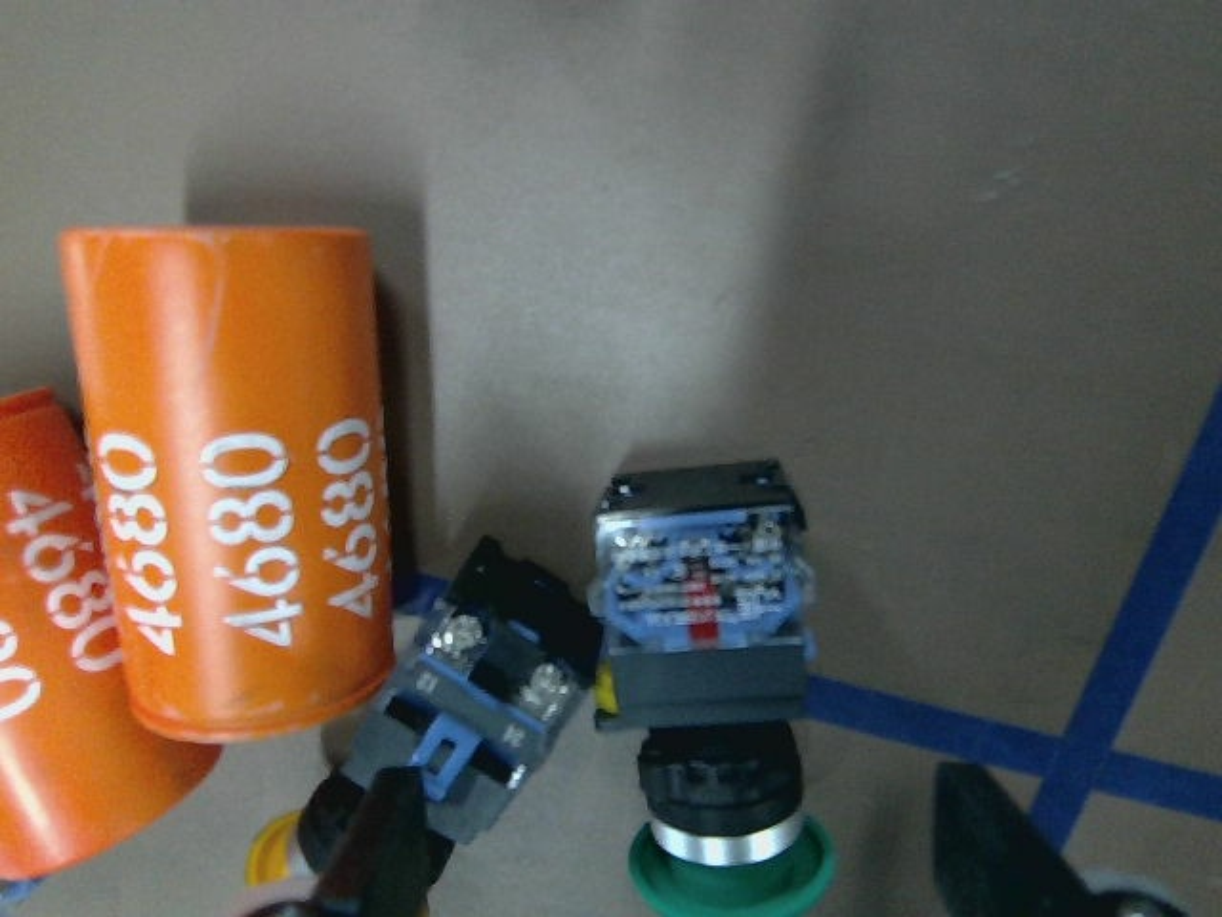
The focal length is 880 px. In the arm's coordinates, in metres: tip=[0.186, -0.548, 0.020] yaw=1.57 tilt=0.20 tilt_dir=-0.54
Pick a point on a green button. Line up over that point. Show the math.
Green button: at (703, 612)
Where the gripper would land: (684, 779)
Offset right in the image ≈ 0.003 m
Offset up in the image ≈ 0.036 m
Image right, in the arm's axes = (cos(yaw), sin(yaw)) = (cos(1.57), sin(1.57)) = (0.001, 1.000)
Image up, in the arm's axes = (-sin(yaw), cos(yaw)) = (-1.000, 0.001)
Move = offset right * image right + offset up * image up = 0.003 * (0.001, 1.000) + 0.036 * (-1.000, 0.001) = (-0.036, 0.003) m
New position = tip + move = (0.186, -0.548) + (-0.036, 0.003) = (0.150, -0.545) m
Distance to move = sqrt((-0.036)^2 + 0.003^2) = 0.036 m
Lined up before moving (within 0.02 m)? 0.036 >= 0.02, so no
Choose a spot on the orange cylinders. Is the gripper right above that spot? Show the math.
Orange cylinders: at (239, 478)
Where the gripper would land: (684, 779)
Offset right in the image ≈ -0.066 m
Offset up in the image ≈ 0.062 m
Image right, in the arm's axes = (cos(yaw), sin(yaw)) = (cos(1.57), sin(1.57)) = (0.001, 1.000)
Image up, in the arm's axes = (-sin(yaw), cos(yaw)) = (-1.000, 0.001)
Move = offset right * image right + offset up * image up = -0.066 * (0.001, 1.000) + 0.062 * (-1.000, 0.001) = (-0.062, -0.066) m
New position = tip + move = (0.186, -0.548) + (-0.062, -0.066) = (0.124, -0.614) m
Distance to move = sqrt((-0.062)^2 + (-0.066)^2) = 0.091 m
Lined up (within 0.02 m)? 0.091 >= 0.02, so no
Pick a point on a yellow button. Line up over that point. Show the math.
Yellow button: at (478, 688)
Where the gripper would land: (684, 779)
Offset right in the image ≈ -0.034 m
Offset up in the image ≈ 0.024 m
Image right, in the arm's axes = (cos(yaw), sin(yaw)) = (cos(1.57), sin(1.57)) = (0.001, 1.000)
Image up, in the arm's axes = (-sin(yaw), cos(yaw)) = (-1.000, 0.001)
Move = offset right * image right + offset up * image up = -0.034 * (0.001, 1.000) + 0.024 * (-1.000, 0.001) = (-0.024, -0.034) m
New position = tip + move = (0.186, -0.548) + (-0.024, -0.034) = (0.162, -0.582) m
Distance to move = sqrt((-0.024)^2 + (-0.034)^2) = 0.042 m
Lined up before moving (within 0.02 m)? 0.042 >= 0.02, so no
